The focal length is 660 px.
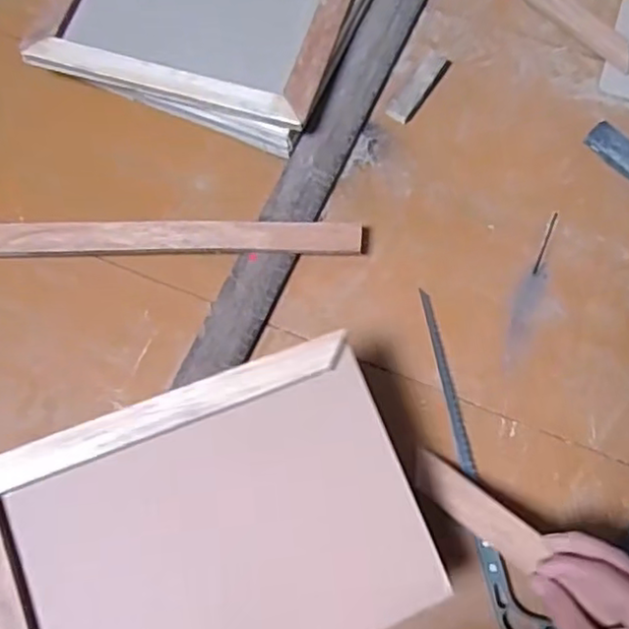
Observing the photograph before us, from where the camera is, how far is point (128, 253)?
2.135ft

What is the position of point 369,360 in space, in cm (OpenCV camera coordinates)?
(5.1, 4.2, 59.7)

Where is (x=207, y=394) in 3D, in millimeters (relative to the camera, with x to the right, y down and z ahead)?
(-78, 59, 488)

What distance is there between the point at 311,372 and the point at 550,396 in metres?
0.232

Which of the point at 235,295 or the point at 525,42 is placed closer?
the point at 235,295

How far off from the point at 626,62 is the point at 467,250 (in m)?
0.270

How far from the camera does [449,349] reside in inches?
23.40

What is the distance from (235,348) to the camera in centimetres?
59.7

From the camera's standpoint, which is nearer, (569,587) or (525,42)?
(569,587)

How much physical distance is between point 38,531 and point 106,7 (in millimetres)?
503

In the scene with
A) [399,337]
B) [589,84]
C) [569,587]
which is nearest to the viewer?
[569,587]

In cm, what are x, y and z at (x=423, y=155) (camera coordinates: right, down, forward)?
(10.9, -15.7, 65.4)

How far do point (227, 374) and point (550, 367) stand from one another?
294 mm

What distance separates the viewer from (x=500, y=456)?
1.833ft

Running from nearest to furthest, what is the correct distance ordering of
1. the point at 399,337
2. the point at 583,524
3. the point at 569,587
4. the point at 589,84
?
the point at 569,587, the point at 583,524, the point at 399,337, the point at 589,84

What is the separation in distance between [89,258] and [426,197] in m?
0.329

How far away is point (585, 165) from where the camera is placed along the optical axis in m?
0.632

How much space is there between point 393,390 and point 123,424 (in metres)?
0.231

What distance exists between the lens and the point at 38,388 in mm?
626

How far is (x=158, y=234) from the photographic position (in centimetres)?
63.0

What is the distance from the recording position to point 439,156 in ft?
2.139

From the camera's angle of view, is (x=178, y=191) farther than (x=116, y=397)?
Yes

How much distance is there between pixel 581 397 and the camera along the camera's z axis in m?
0.574
